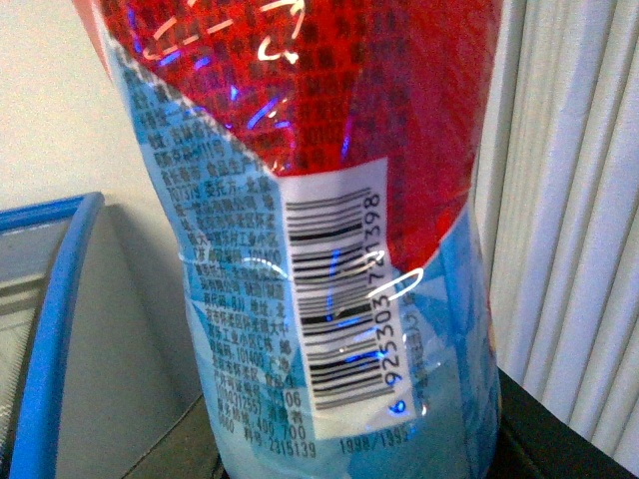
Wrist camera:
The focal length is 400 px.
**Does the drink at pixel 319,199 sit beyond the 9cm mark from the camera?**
no

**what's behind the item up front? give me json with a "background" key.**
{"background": "a plain pale wall with white vertical folds or panels on the right"}

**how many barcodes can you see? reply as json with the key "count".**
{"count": 1}

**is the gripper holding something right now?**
yes, it's holding a shiny red and light blue item.

